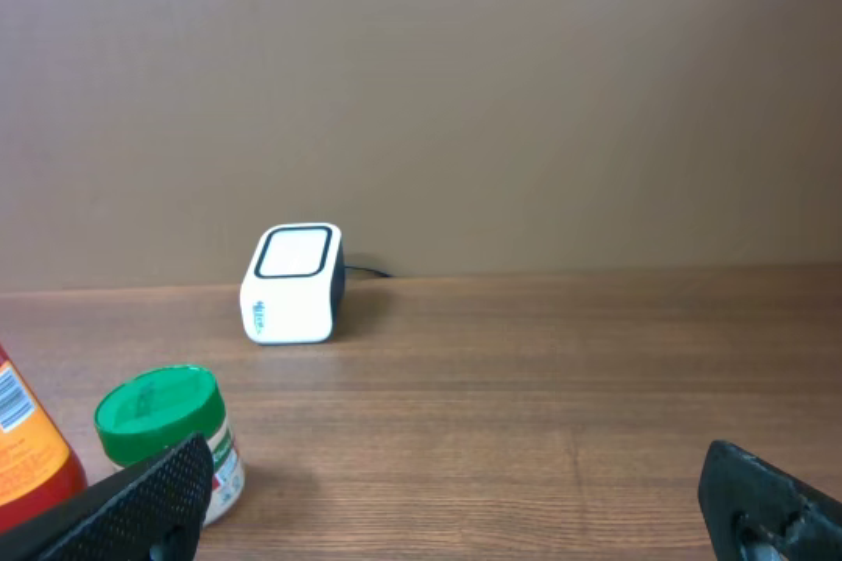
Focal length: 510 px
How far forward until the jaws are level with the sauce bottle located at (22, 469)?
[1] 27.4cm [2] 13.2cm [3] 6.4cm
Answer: [2]
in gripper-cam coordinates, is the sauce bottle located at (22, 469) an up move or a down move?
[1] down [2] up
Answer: [1]
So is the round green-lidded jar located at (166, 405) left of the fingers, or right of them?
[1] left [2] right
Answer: [1]
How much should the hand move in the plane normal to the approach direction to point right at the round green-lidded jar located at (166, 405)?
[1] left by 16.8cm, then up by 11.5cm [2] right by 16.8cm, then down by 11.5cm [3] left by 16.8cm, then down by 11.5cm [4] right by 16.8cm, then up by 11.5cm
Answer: [3]
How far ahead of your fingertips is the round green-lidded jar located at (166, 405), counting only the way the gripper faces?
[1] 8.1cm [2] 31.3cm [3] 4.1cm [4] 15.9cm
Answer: [4]
